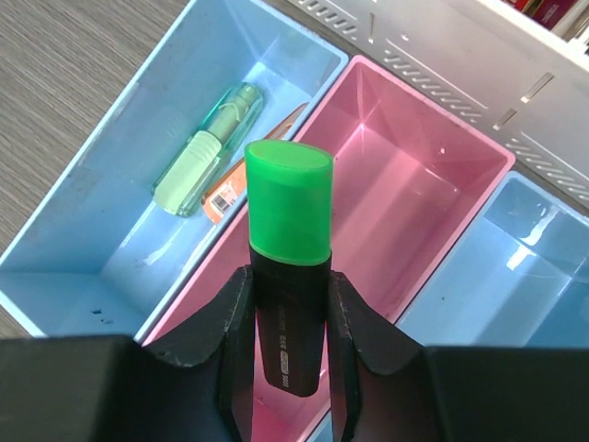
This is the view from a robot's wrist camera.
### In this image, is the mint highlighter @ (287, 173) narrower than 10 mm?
No

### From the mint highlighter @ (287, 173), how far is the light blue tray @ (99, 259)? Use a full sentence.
The segment joining the mint highlighter @ (287, 173) and the light blue tray @ (99, 259) has a length of 175 mm.

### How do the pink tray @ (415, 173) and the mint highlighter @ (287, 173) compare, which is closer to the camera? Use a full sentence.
Of the pink tray @ (415, 173) and the mint highlighter @ (287, 173), nearest the camera position is the mint highlighter.

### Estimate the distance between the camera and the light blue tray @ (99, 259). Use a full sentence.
From the viewpoint of this photo, the light blue tray @ (99, 259) is 236 mm away.

